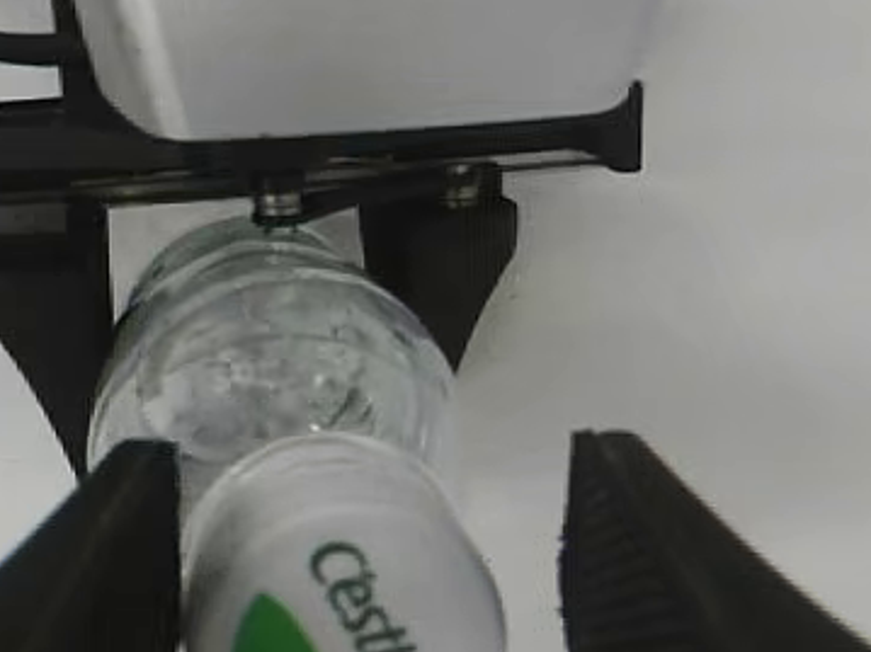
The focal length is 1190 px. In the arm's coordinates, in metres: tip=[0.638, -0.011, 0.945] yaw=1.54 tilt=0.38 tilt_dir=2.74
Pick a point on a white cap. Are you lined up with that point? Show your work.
White cap: at (345, 616)
Where the gripper would land: (380, 524)
Error right in the picture ≈ -0.005 m
Error up in the picture ≈ -0.004 m
Picture right, in the arm's axes = (cos(yaw), sin(yaw)) = (cos(1.54), sin(1.54)) = (0.031, 1.000)
Picture up, in the arm's axes = (-sin(yaw), cos(yaw)) = (-1.000, 0.031)
Move = error right × picture right + error up × picture up = -0.005 × (0.031, 1.000) + (-0.004) × (-1.000, 0.031) = (0.004, -0.005) m
Target = tip + move = (0.638, -0.011) + (0.004, -0.005) = (0.642, -0.016) m
Distance to move = √(0.004² + (-0.005)²) = 0.006 m
Lined up (within 0.02 m)? 0.006 < 0.02, so yes
